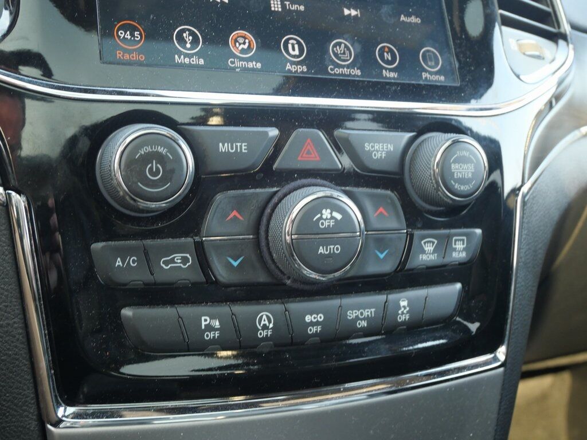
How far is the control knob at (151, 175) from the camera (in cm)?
28.7
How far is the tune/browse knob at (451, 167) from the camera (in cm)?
34.8
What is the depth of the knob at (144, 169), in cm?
28.7
